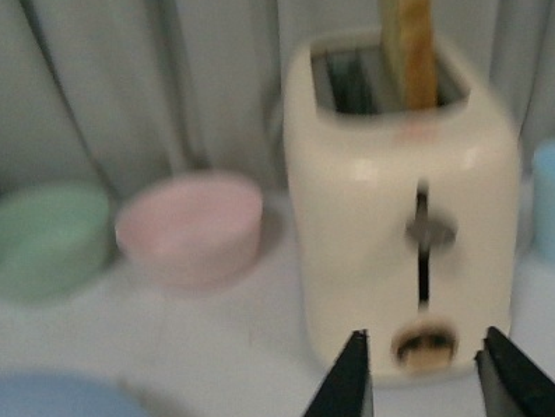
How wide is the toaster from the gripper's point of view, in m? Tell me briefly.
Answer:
0.119 m, roughly.
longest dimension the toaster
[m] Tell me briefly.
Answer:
About 0.173 m.
